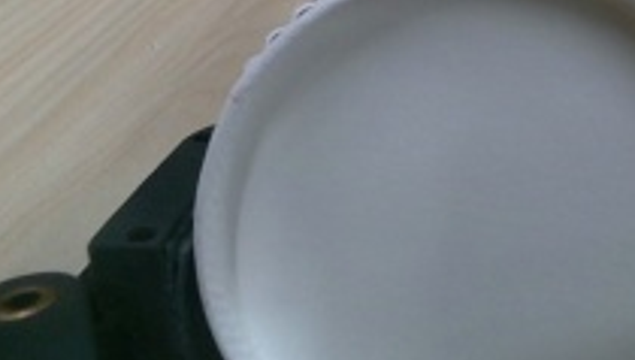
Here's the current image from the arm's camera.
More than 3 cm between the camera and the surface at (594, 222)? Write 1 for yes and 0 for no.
1
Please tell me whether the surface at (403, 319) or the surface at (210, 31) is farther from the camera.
the surface at (210, 31)
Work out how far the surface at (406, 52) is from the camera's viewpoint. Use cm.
6.8 cm
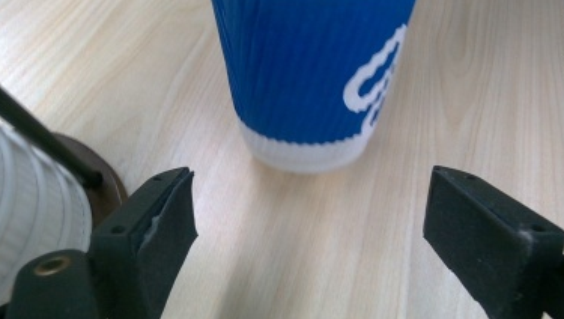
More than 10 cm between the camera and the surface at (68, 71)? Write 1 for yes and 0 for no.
1
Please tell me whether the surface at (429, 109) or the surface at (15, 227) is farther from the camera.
the surface at (429, 109)
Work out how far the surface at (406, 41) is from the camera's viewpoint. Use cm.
21.3 cm
